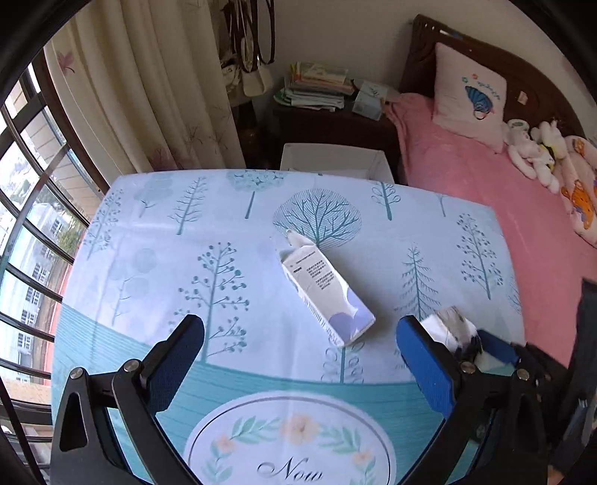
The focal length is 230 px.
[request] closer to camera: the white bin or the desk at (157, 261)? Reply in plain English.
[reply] The desk is closest.
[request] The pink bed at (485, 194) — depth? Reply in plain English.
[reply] About 47 cm.
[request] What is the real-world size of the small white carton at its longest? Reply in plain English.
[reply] I'd guess 9 cm.
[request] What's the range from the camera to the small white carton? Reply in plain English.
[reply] 18 cm, roughly.
